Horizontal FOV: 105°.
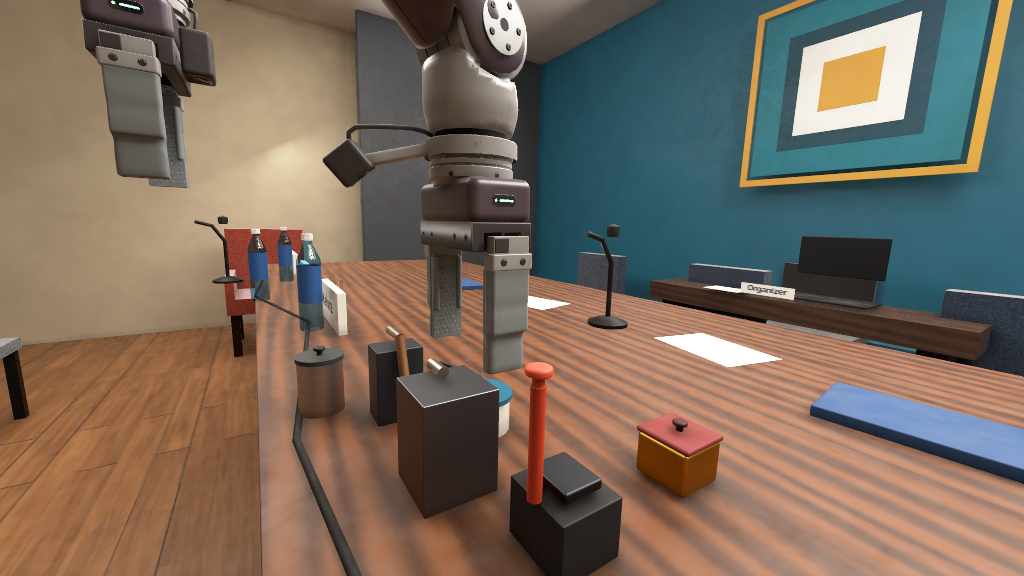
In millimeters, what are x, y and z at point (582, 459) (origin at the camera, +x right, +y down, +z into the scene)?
(105, 255, 584)

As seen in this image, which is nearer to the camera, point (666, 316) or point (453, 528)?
point (453, 528)

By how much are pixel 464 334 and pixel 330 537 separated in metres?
0.81

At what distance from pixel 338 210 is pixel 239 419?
2.91 metres

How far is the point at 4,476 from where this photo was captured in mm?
1691

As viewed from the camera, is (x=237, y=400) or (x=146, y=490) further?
(x=237, y=400)

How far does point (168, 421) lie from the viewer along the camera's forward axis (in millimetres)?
2178

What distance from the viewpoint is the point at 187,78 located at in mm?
343

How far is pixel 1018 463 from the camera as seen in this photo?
56.2cm

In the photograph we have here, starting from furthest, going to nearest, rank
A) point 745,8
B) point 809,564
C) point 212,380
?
point 745,8 → point 212,380 → point 809,564

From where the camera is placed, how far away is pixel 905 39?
2.21m

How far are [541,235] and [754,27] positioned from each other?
119.52 inches

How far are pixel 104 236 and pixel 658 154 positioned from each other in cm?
513.9

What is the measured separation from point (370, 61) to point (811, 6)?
370.8 cm

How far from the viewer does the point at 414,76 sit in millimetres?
4244

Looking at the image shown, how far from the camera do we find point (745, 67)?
303.2cm

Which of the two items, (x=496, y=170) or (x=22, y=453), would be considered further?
(x=22, y=453)

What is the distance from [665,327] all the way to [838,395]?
61.0 centimetres

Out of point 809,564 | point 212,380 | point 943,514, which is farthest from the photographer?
point 212,380

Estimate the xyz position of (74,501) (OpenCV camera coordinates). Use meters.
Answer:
(-1.731, 0.845, 1.553)

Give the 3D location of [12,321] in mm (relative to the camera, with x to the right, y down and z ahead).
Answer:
(-4227, 283, 3322)

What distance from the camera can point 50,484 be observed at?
1.65m

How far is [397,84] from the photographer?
416.2 cm
